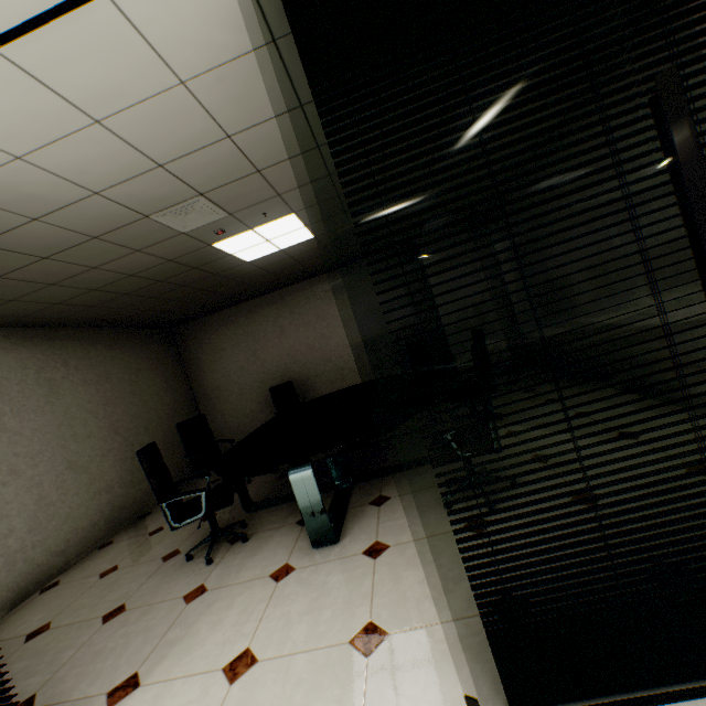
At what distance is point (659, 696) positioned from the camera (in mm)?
1231

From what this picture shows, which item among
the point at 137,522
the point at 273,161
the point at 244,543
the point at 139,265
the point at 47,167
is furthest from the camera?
the point at 137,522

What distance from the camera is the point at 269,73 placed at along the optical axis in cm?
188

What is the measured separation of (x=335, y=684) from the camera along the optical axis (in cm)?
166

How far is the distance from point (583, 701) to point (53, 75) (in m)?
3.28

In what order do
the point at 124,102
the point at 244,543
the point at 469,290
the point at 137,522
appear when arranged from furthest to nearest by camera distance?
the point at 469,290 > the point at 137,522 > the point at 244,543 > the point at 124,102

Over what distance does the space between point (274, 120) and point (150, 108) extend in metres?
0.71

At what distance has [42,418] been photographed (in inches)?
175

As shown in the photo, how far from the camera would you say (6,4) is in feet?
4.05

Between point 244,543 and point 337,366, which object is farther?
point 337,366

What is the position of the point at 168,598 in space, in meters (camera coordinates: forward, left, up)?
(2.86, 1.49, -1.99)

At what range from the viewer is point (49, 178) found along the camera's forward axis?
2113mm

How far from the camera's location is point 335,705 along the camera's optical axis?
5.13 feet

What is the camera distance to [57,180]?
2.16 meters

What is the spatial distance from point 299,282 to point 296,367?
69.1 inches

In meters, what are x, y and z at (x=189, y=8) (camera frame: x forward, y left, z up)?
(1.44, 0.67, 1.40)

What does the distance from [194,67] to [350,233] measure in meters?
3.47

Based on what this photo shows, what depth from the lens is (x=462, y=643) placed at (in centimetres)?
166

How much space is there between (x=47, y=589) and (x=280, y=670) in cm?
359

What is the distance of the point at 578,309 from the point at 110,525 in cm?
688

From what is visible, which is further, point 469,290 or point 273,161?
point 469,290

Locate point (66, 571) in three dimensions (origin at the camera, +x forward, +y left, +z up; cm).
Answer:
(410, 333, -254)

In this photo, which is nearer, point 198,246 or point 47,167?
point 47,167
